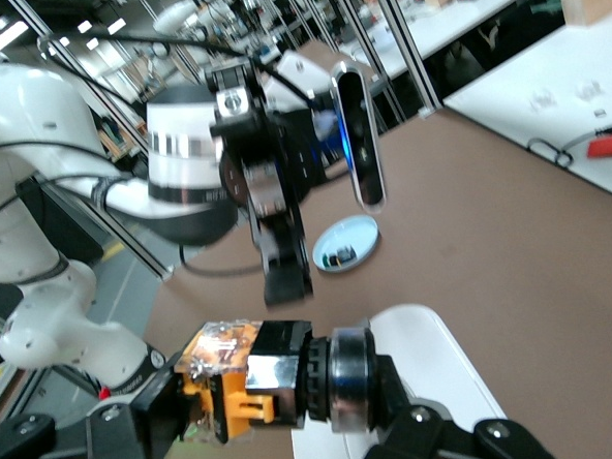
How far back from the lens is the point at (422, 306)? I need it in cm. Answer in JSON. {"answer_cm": 73.4}
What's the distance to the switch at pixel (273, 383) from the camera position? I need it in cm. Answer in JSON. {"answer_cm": 12.5}
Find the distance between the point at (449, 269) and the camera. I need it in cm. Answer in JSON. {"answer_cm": 78.1}
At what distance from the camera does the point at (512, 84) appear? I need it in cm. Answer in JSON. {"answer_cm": 117.8}
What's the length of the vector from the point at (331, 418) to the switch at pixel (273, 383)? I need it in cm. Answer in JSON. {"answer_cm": 2.4}
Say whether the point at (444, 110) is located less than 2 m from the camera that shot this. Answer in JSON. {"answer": true}
